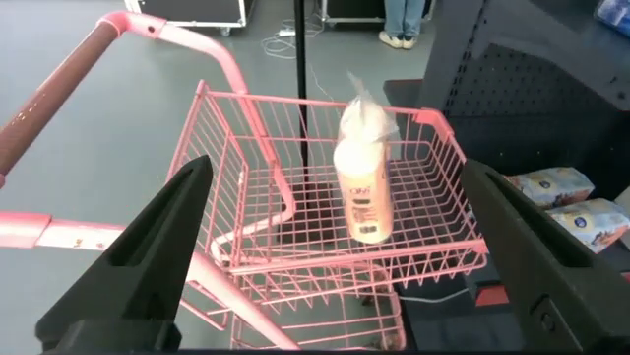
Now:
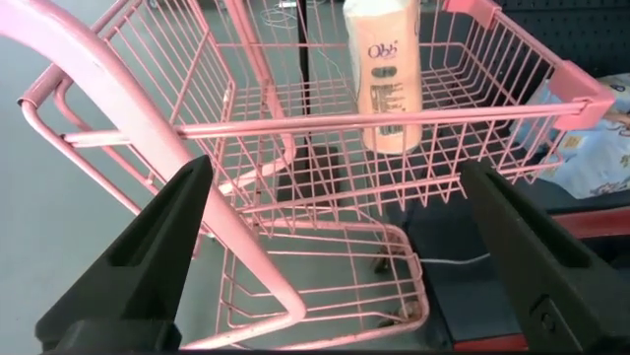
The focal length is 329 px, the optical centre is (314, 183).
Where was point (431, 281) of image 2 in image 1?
[409, 317]
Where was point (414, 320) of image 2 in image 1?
[393, 350]
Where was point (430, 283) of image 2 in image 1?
[408, 319]
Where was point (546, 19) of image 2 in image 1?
[497, 122]
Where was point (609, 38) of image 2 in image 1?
[548, 134]
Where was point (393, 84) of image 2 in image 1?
[368, 207]
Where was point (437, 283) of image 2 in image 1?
[413, 320]
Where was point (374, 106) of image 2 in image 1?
[355, 217]
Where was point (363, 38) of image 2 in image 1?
[346, 183]
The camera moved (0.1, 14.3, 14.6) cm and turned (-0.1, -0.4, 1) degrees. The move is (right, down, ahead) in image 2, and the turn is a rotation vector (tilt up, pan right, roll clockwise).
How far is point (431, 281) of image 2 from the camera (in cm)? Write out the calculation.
In image 1: (409, 317)
Lens distortion: small
With the camera's turn undone = (409, 317) rotated by (0.1, 0.4, -1) degrees = (414, 315)
Parallax in y = 315 − 281 = 34 px
Pixels from centre = 315 − 183 = 132 px
Depth = (focal length × move down − pixels from centre × move ahead) / parallax = (329 × 14.3 − 132 × 14.6) / 34 = (4704.7 − 1927.2) / 34 = 2777.5 / 34 = 81.7 cm
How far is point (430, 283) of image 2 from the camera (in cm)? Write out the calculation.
In image 1: (408, 319)
Lens distortion: small
With the camera's turn undone = (408, 319) rotated by (0.1, 0.4, -1) degrees = (413, 317)
Parallax in y = 317 − 283 = 34 px
Pixels from centre = 317 − 183 = 134 px
Depth = (focal length × move down − pixels from centre × move ahead) / parallax = (329 × 14.3 − 134 × 14.6) / 34 = (4704.7 − 1956.4) / 34 = 2748.3 / 34 = 80.8 cm
